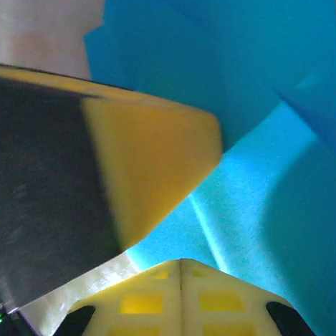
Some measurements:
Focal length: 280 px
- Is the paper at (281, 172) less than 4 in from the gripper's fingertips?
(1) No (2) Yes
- 2
